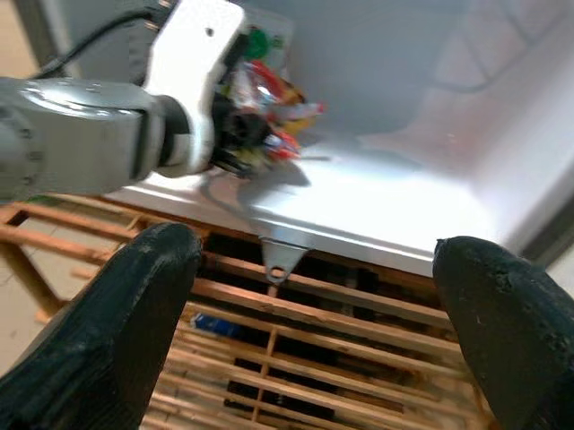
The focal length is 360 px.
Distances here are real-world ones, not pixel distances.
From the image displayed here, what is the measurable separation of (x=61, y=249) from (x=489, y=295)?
326 mm

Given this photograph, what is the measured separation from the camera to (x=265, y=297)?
0.297 meters

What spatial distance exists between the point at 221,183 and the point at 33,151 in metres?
0.190

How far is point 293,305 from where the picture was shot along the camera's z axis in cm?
29.5

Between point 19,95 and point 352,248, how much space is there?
25.8 cm

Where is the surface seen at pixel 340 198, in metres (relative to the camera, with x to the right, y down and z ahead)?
(0.050, -0.011, 0.347)

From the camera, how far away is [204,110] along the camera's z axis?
22.8 centimetres

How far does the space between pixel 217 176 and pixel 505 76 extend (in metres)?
0.294

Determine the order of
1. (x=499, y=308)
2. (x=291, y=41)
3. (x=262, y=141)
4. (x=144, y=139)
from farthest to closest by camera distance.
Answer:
(x=291, y=41), (x=262, y=141), (x=144, y=139), (x=499, y=308)

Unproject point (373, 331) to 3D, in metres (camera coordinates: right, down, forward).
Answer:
(0.070, 0.098, 0.295)

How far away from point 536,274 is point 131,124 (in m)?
0.180

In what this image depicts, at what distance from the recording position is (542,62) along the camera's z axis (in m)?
0.294

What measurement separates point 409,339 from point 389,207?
4.72 inches

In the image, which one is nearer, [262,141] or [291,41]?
[262,141]

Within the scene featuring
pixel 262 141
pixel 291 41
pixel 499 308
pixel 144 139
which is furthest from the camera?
pixel 291 41

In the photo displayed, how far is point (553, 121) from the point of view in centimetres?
26.4

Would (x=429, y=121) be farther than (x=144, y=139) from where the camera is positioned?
Yes

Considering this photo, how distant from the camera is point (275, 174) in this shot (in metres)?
0.355

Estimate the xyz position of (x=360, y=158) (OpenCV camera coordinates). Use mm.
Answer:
(79, -56, 395)

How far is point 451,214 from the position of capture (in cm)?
34.6

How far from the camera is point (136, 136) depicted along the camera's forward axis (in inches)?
7.54

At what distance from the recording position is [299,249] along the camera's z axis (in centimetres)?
33.2

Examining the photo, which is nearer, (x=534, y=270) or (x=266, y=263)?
(x=534, y=270)
